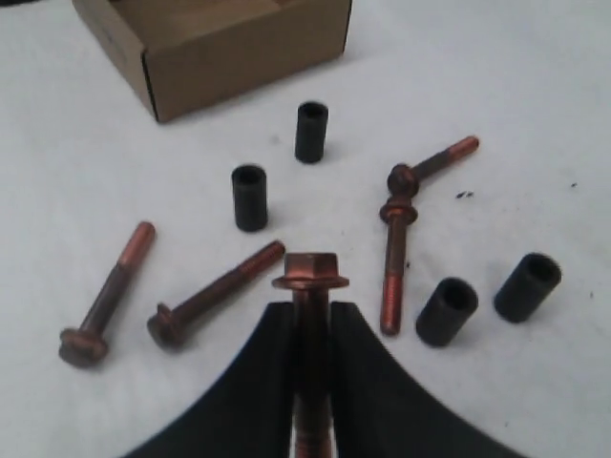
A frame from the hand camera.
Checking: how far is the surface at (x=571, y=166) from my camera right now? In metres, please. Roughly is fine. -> It's about 0.30 metres away.
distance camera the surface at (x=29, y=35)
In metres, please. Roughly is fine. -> Its depth is about 0.34 metres.
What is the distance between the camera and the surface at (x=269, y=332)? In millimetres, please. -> Somewhere near 98 millimetres.
